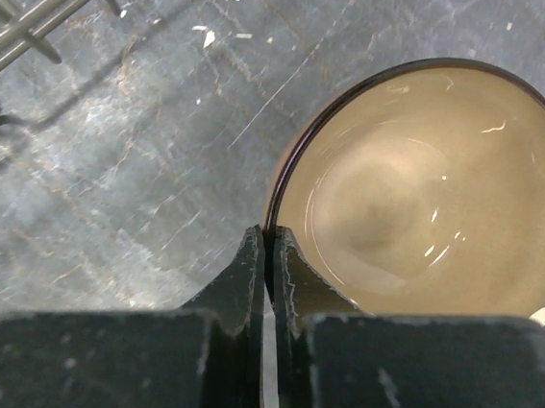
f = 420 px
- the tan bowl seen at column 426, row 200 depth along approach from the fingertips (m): 0.03
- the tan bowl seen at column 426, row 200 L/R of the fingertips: right
